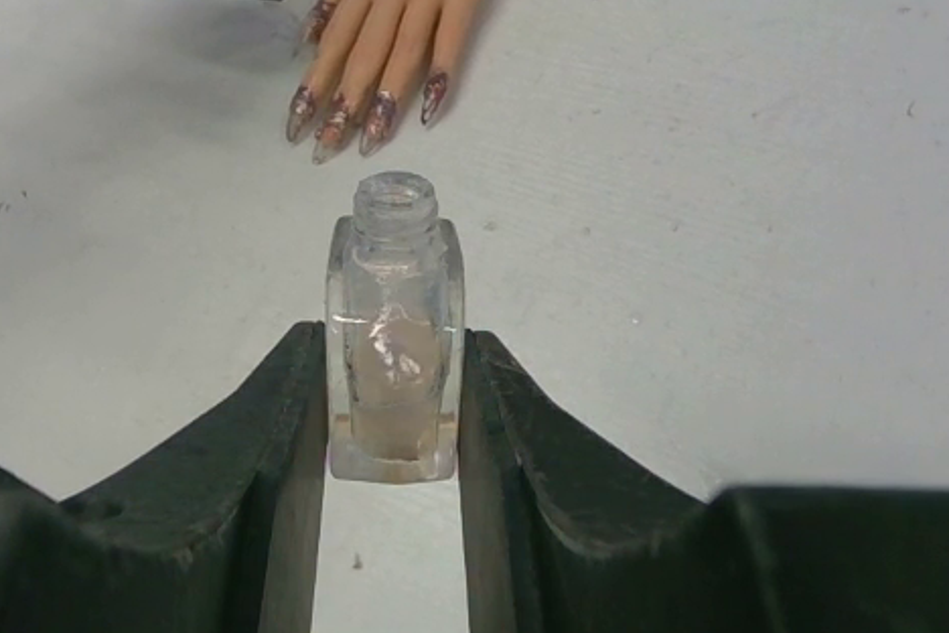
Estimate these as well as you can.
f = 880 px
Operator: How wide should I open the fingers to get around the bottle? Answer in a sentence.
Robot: The width across the bottle works out to 2.0 cm.
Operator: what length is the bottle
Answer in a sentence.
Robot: A ruler laid along the bottle would read about 4.7 cm.
